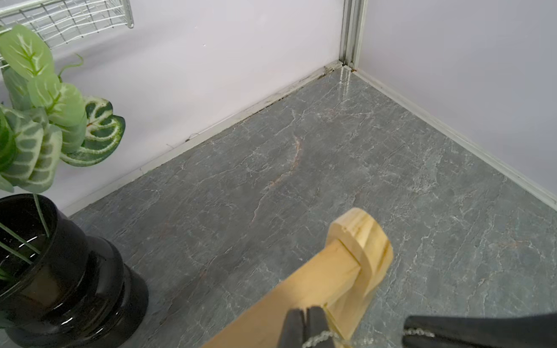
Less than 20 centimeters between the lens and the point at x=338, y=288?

Yes.

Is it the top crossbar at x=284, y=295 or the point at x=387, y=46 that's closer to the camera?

Pretty sure it's the top crossbar at x=284, y=295.

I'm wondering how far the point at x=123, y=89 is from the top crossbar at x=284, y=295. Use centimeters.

Close to 44.3 centimeters.

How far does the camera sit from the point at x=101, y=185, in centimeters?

The depth is 50.2 centimeters.

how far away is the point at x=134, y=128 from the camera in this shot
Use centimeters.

49.4 centimeters from the camera.

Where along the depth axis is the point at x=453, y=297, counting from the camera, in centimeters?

It's 35.6 centimeters away.

